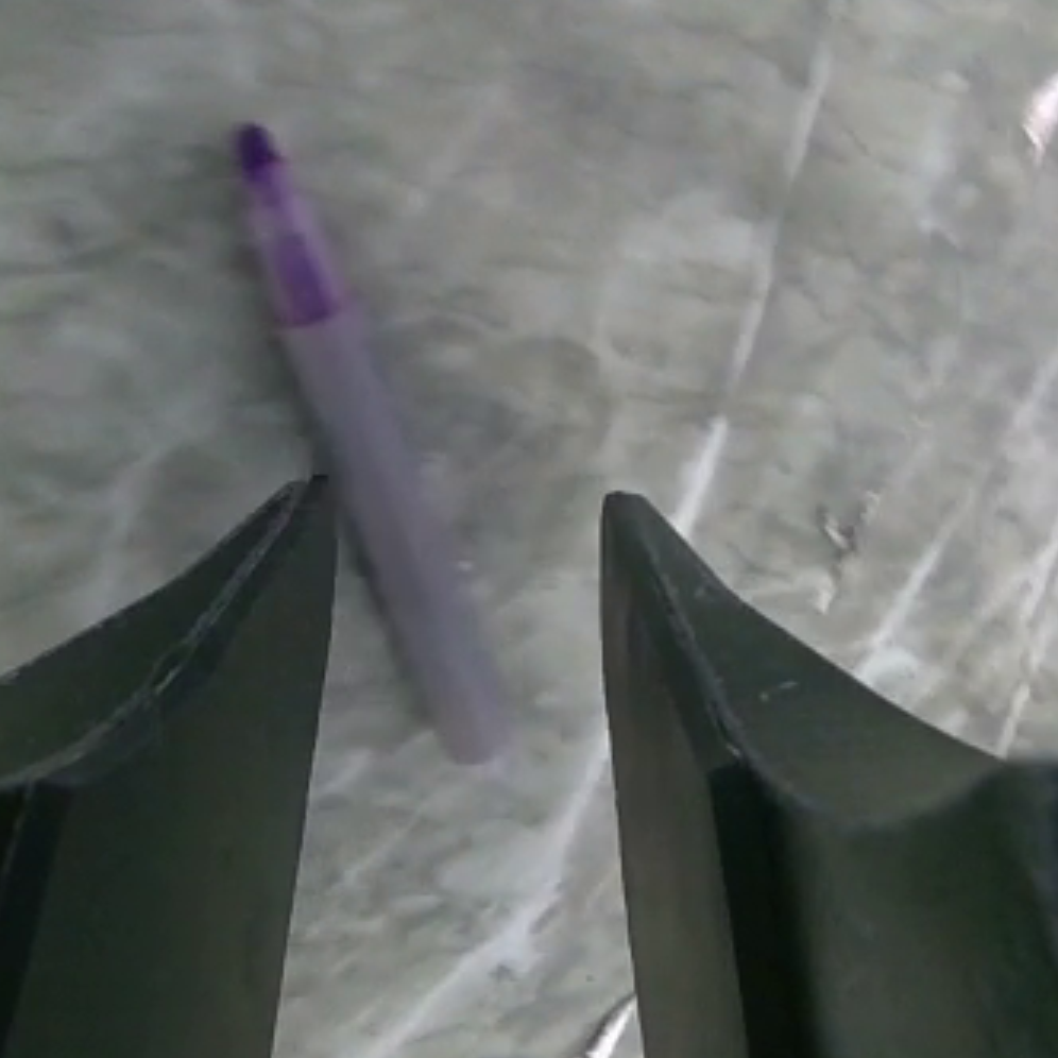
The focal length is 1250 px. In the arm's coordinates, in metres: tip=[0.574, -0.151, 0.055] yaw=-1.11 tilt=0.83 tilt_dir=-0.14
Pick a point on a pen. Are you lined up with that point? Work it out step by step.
Pen: pixel (412, 565)
Where the gripper would land if it went straight down: (378, 461)
Offset right in the picture ≈ 0.005 m
Offset up in the picture ≈ -0.017 m
Picture right, in the arm's axes = (cos(yaw), sin(yaw)) = (cos(-1.11), sin(-1.11)) = (0.445, -0.896)
Picture up, in the arm's axes = (-sin(yaw), cos(yaw)) = (0.896, 0.445)
Move = offset right × picture right + offset up × picture up = 0.005 × (0.445, -0.896) + (-0.017) × (0.896, 0.445) = (-0.013, -0.012) m
New position = tip + move = (0.574, -0.151) + (-0.013, -0.012) = (0.561, -0.163) m
Distance to move = √((-0.013)² + (-0.012)²) = 0.018 m
Lined up (within 0.02 m)? 0.018 < 0.02, so yes
